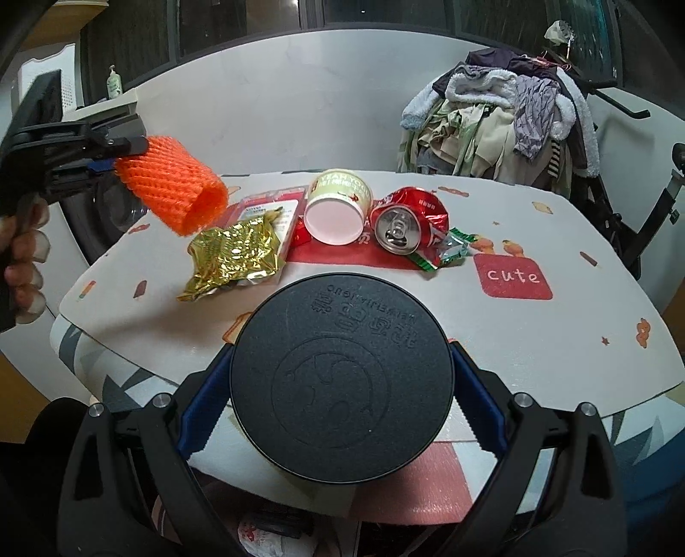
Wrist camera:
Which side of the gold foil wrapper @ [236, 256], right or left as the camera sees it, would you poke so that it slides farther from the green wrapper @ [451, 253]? Right
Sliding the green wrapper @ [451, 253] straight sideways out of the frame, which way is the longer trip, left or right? Left
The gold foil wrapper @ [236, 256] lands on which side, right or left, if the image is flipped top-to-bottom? Left
